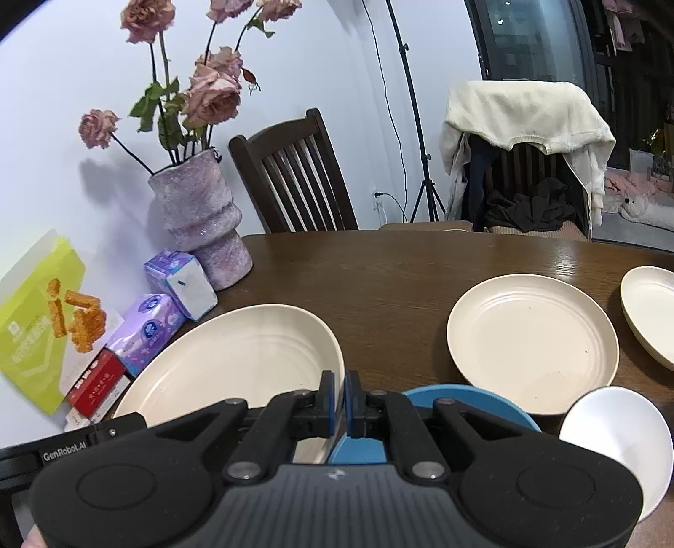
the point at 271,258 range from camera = 60.8 cm
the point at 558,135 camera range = 78.7 cm
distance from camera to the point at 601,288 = 32.4 cm
